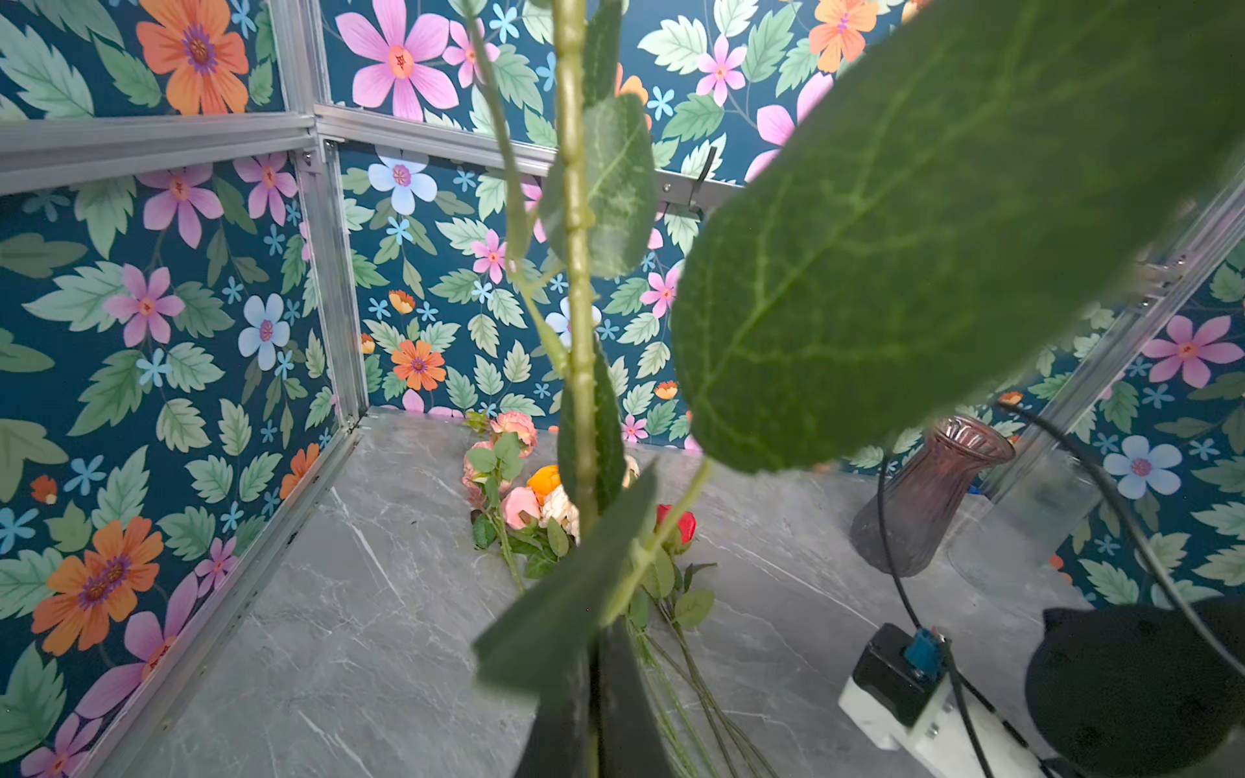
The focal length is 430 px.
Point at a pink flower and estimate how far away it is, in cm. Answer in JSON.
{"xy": [140, 306], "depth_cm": 37.6}
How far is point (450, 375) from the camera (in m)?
0.730
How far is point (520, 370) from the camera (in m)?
0.727
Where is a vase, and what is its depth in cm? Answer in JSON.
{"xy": [923, 495], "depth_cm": 57.4}
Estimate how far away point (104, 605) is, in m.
0.377
